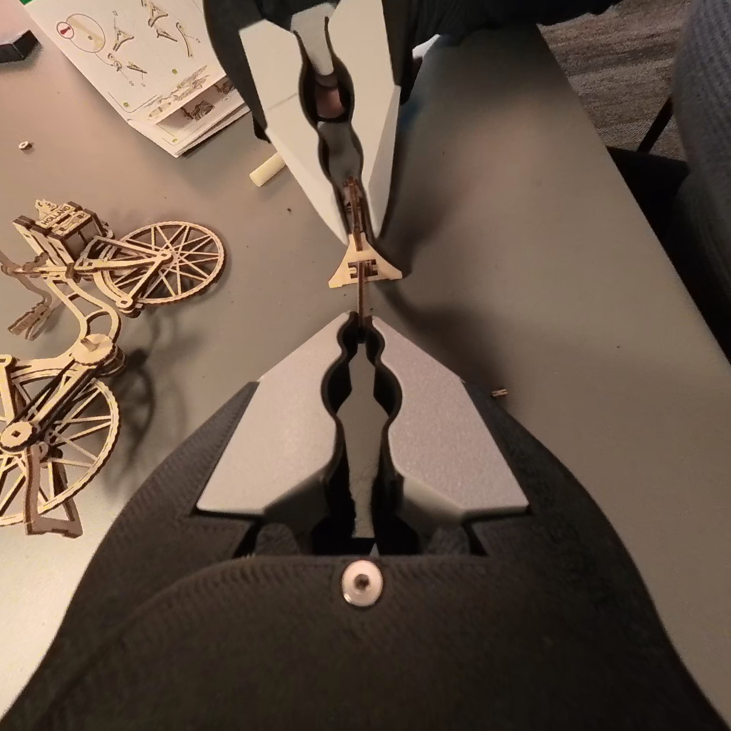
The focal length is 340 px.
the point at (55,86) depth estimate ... 32.6 centimeters
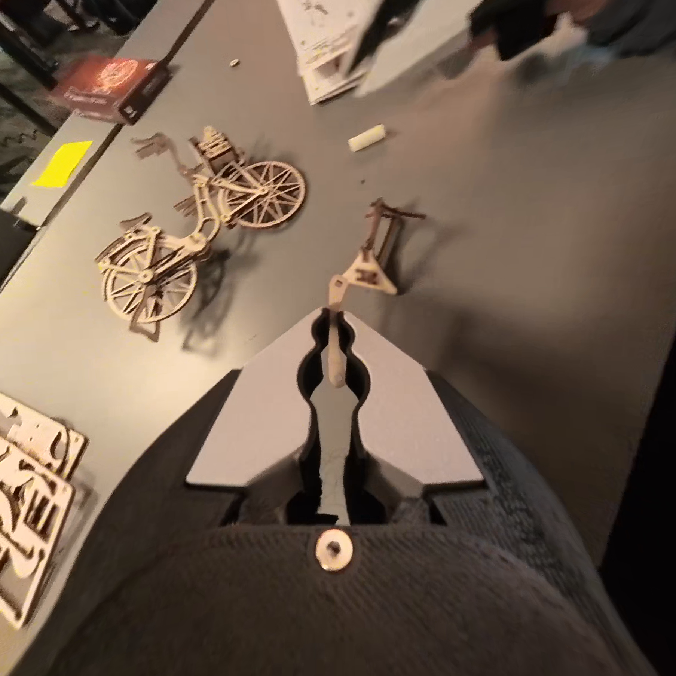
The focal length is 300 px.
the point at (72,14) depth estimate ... 285.6 centimeters
